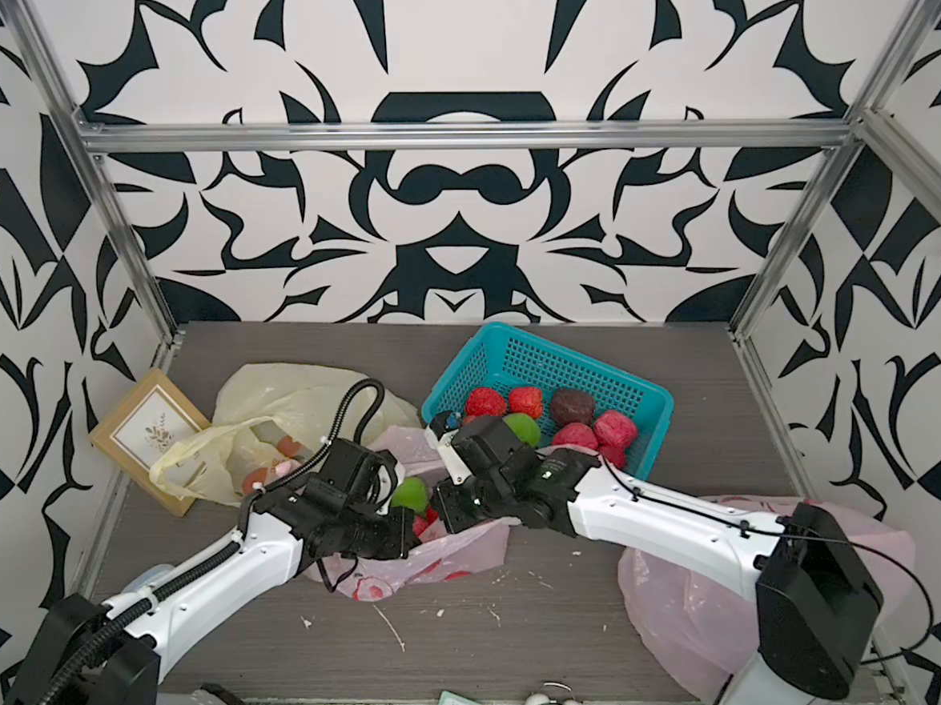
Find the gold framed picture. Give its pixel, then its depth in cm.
(155, 416), 93.0 cm
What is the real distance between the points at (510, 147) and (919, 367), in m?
0.670
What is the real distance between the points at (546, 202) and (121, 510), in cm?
89.6
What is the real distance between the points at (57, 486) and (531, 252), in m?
0.885
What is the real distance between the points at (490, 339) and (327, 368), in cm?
29.4
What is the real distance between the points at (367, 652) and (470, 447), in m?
0.374
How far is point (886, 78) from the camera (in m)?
0.862
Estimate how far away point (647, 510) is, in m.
0.544
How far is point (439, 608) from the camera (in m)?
0.876
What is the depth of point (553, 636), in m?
0.855
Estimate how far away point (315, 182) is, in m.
1.028
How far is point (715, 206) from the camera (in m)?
1.065
